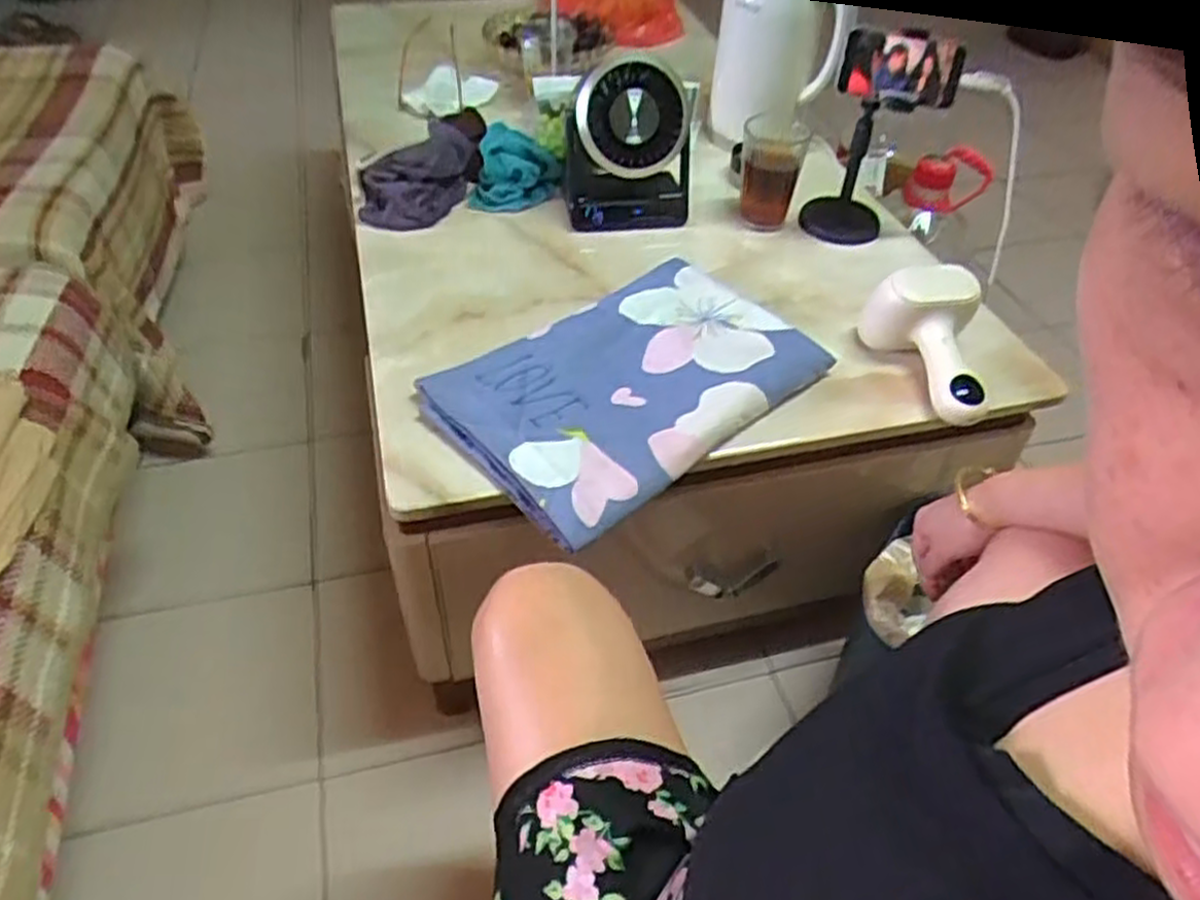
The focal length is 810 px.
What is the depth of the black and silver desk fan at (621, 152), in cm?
108.0
